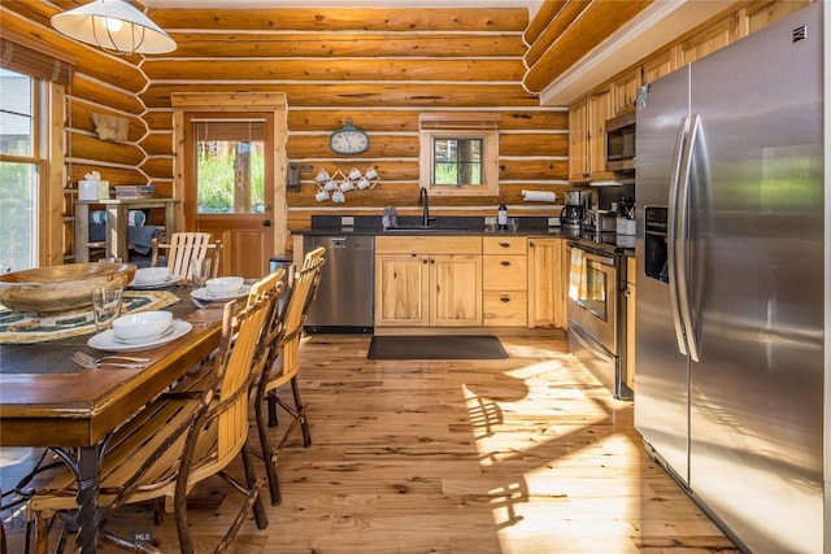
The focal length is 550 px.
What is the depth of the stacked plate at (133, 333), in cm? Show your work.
Opposite edges: (88, 339), (192, 327)
Physical size: about 34.4 cm
Size in the image = sqrt((192 - 88)^2 + (339 - 327)^2) = 105 px
Depth = focal length * physical size / size in the image = 550 * 34.4 / 105 = 180.2 cm
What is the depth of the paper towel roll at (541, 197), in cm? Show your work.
Opposite edges: (521, 195), (557, 197)
Physical size: about 37.2 cm
Size in the image = sqrt((557 - 521)^2 + (197 - 195)^2) = 36 px
Depth = focal length * physical size / size in the image = 550 * 37.2 / 36 = 568.3 cm
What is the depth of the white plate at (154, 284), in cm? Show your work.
Opposite edges: (129, 285), (179, 282)
Physical size: about 27.1 cm
Size in the image = sqrt((179 - 129)^2 + (285 - 282)^2) = 50 px
Depth = focal length * physical size / size in the image = 550 * 27.1 / 50 = 298.1 cm
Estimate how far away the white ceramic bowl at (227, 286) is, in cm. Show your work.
Opposite edges: (205, 288), (244, 284)
Physical size: about 19.0 cm
Size in the image = sqrt((244 - 205)^2 + (288 - 284)^2) = 39 px
Depth = focal length * physical size / size in the image = 550 * 19.0 / 39 = 267.9 cm
